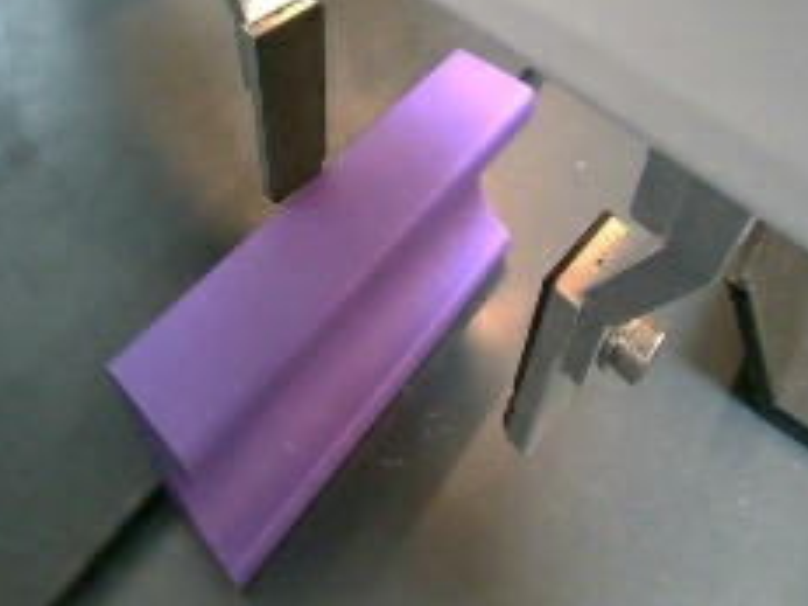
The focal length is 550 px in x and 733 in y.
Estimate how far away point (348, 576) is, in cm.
17.3
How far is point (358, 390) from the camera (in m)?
0.19
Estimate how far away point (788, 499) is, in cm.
18.1
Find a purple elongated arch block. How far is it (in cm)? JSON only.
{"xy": [253, 387], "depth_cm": 13.5}
